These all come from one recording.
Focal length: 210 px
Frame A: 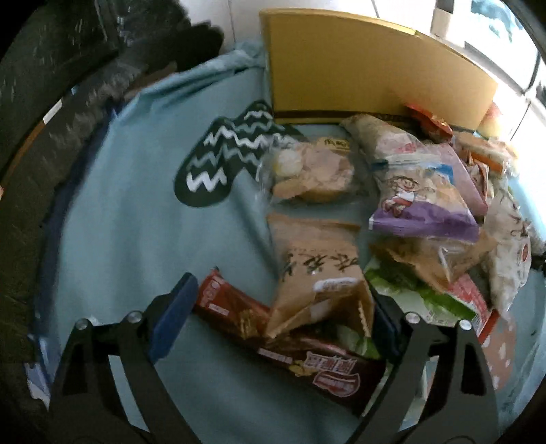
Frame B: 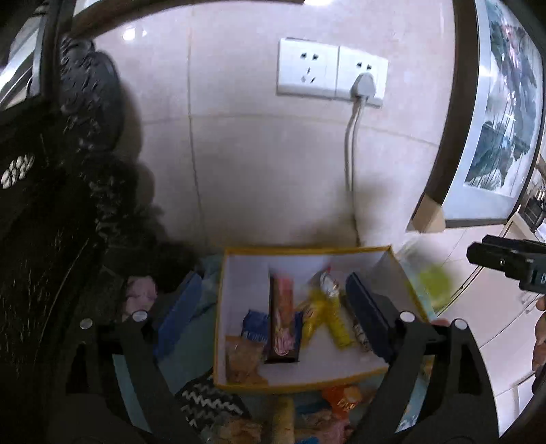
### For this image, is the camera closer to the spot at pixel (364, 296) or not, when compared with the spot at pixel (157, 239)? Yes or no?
yes

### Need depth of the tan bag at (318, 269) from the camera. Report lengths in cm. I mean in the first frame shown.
about 8.6cm

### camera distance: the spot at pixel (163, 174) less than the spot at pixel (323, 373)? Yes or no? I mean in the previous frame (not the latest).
no

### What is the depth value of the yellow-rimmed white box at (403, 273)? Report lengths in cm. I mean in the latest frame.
about 32.3cm

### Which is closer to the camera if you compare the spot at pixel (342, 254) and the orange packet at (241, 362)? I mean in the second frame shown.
the orange packet at (241, 362)

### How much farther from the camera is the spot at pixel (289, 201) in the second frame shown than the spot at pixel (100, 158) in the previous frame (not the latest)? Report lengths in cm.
20.6cm

